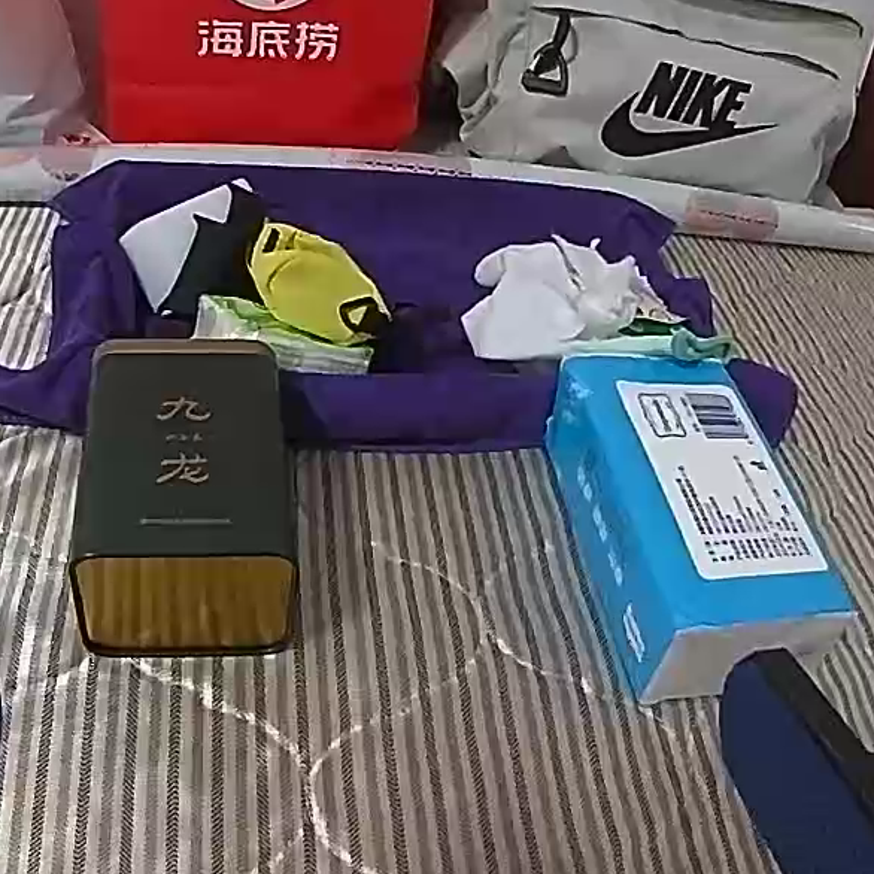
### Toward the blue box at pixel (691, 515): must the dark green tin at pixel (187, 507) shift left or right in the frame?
Right.

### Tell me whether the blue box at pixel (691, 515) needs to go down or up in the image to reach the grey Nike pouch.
Up.

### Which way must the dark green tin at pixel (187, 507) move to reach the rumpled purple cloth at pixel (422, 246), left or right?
Right.

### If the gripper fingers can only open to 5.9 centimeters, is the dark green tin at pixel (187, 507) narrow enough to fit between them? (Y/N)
N.

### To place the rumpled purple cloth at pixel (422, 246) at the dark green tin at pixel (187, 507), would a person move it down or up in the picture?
Down.

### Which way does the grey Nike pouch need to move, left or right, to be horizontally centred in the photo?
Left.

